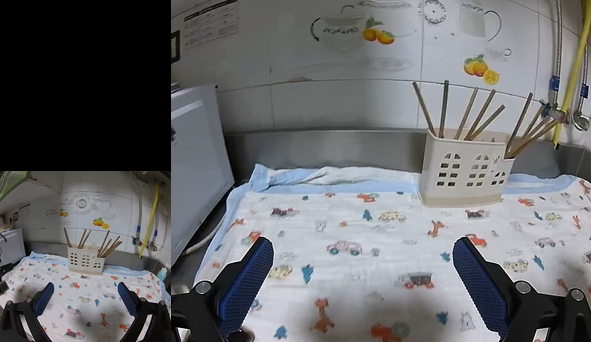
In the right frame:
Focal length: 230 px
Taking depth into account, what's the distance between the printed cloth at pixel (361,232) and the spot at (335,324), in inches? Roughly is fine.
7
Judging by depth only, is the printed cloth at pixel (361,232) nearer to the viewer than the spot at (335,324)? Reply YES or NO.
NO
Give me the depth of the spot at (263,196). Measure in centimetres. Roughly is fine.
42
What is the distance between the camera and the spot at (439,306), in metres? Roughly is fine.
0.24
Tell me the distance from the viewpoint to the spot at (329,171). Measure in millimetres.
477
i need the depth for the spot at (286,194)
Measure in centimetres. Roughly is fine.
44
